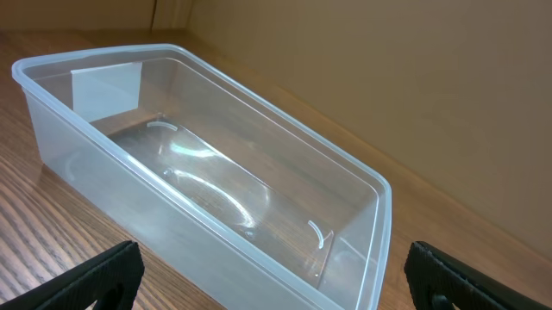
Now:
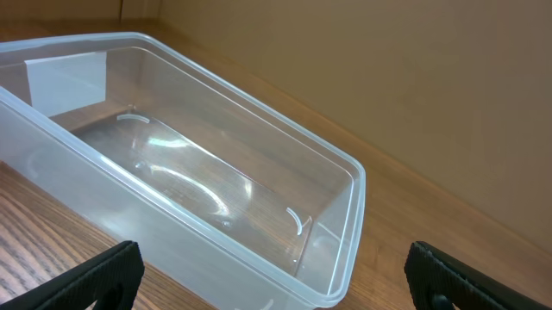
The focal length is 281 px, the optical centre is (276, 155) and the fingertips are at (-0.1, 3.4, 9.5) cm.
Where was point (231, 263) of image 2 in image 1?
[260, 276]
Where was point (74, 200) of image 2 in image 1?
[107, 204]
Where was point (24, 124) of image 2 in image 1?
[67, 129]
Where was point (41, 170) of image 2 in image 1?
[78, 174]
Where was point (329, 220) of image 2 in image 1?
[352, 235]
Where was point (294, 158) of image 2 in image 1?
[318, 171]
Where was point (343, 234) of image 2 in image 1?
[369, 251]
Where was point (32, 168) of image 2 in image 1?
[70, 171]
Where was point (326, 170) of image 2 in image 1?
[350, 185]
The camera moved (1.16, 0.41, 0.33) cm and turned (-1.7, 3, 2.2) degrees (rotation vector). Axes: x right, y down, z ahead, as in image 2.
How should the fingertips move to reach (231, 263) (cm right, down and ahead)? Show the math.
Match in image 1: (260, 276)
Lens distortion: small
Without the rotation = (260, 276) rotated by (1.7, -3, -2.2) degrees = (250, 267)
Parallax in x = 250 − 231 = 19 px
Pixels from centre = 250 − 276 = -26 px
Depth = (focal length × move right − pixels from centre × move ahead) / parallax = (281 × 1.16 − (-26) × 0.33) / 19 = (325.96 − (-8.58)) / 19 = 334.54 / 19 = 17.6 cm
Right of the camera = (x − centre x) × depth / focal length = (231 − 276) × 17.6 / 281 = -2.8 cm
Down from the camera = (y − centre y) × depth / focal length = (263 − 155) × 17.6 / 281 = 6.8 cm
From the fingertips = (right, down, depth) − fingertips = (-2.8, 6.8, 17.6) − (-0.1, 3.4, 9.5) = (-2.7, 3.4, 8.1) cm
Between the fingers? no
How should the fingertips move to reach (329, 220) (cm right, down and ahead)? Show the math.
Match in image 1: (352, 235)
Lens distortion: small
Without the rotation = (352, 235) rotated by (1.7, -3, -2.2) degrees = (339, 222)
Parallax in x = 339 − 329 = 10 px
Pixels from centre = 339 − 276 = 63 px
Depth = (focal length × move right − pixels from centre × move ahead) / parallax = (281 × 1.16 − 63 × 0.33) / 10 = (325.96 − 20.79) / 10 = 305.17 / 10 = 30.5 cm
Right of the camera = (x − centre x) × depth / focal length = (329 − 276) × 30.5 / 281 = 5.8 cm
Down from the camera = (y − centre y) × depth / focal length = (220 − 155) × 30.5 / 281 = 7.1 cm
From the fingertips = (right, down, depth) − fingertips = (5.8, 7.1, 30.5) − (-0.1, 3.4, 9.5) = (5.9, 3.7, 21.0) cm
Between the fingers? no
